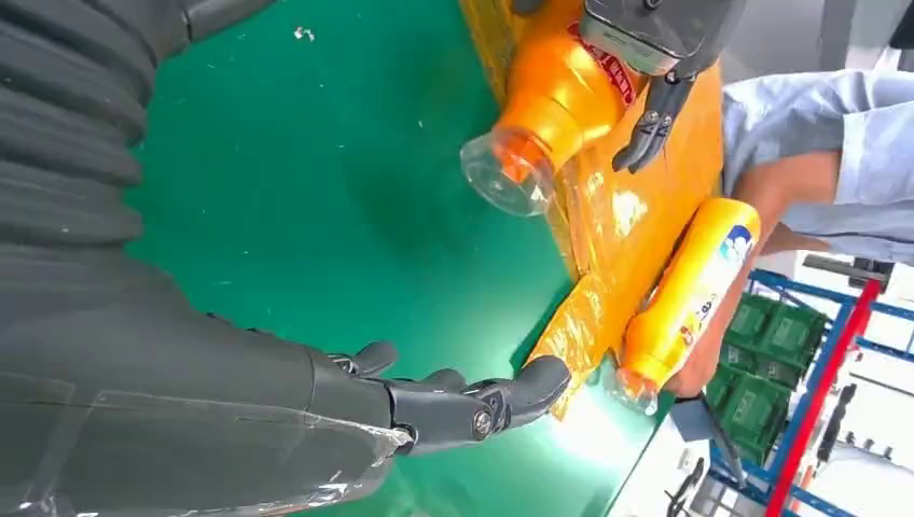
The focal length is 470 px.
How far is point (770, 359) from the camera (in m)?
2.828
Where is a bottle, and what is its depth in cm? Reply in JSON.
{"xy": [664, 331], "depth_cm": 54.3}
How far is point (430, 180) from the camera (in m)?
0.312
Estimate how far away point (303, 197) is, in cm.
25.2
